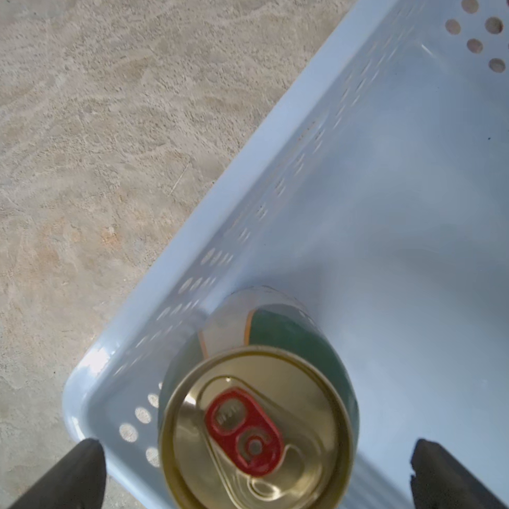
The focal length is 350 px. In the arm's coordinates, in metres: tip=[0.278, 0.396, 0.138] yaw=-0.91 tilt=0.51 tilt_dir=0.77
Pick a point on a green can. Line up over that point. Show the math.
Green can: pixel (259, 412)
Going straight down, the gripper lands at: (259, 451)
Offset right in the picture ≈ 0.000 m
Offset up in the picture ≈ 0.010 m
Picture right, in the arm's axes = (cos(yaw), sin(yaw)) = (cos(-0.91), sin(-0.91)) = (0.614, -0.790)
Picture up, in the arm's axes = (-sin(yaw), cos(yaw)) = (0.790, 0.614)
Move = offset right * picture right + offset up * picture up = 0.000 * (0.614, -0.790) + 0.010 * (0.790, 0.614) = (0.008, 0.006) m
Goal = tip + move = (0.278, 0.396) + (0.008, 0.006) = (0.286, 0.402) m
Distance to move = sqrt(0.008^2 + 0.006^2) = 0.010 m
Lined up already (within 0.02 m)? 0.010 < 0.02, so yes
